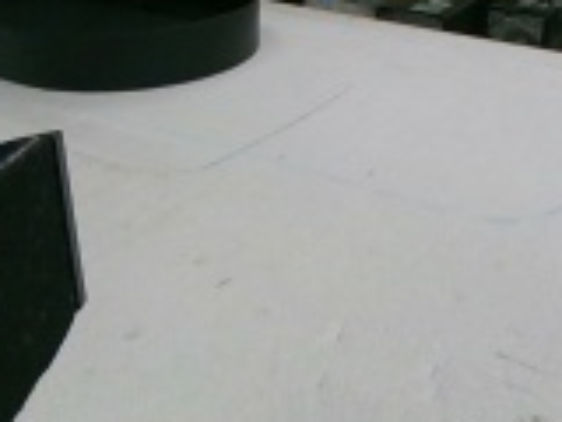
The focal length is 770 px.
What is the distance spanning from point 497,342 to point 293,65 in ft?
0.795

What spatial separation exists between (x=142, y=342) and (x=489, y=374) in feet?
0.302

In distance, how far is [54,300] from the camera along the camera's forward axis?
8.9 centimetres

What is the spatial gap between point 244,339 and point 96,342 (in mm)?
39

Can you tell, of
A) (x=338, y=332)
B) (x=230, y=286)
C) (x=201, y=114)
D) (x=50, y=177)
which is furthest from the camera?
(x=201, y=114)

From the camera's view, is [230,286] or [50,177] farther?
[230,286]

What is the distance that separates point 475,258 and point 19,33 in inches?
10.03

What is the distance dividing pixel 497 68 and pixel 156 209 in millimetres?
218

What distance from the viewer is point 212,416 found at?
189 millimetres

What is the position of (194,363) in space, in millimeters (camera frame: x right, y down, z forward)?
(-21, 39, 205)

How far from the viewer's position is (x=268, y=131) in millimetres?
334

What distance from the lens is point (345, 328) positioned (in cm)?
21.5

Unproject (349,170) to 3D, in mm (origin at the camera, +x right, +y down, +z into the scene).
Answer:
(27, -16, 300)

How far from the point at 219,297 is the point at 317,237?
0.043 meters

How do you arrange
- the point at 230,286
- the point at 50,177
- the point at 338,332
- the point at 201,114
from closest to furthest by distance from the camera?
the point at 50,177, the point at 338,332, the point at 230,286, the point at 201,114

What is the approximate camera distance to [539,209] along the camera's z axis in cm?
26.7

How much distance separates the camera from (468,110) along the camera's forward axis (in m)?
0.350

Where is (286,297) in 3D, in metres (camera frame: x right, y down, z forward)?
(0.002, 0.025, 0.229)

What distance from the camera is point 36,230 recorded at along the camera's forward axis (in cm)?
8.4

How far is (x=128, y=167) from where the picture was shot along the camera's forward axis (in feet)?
1.011

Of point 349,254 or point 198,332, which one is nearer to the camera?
point 198,332

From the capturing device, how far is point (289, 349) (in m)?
0.209
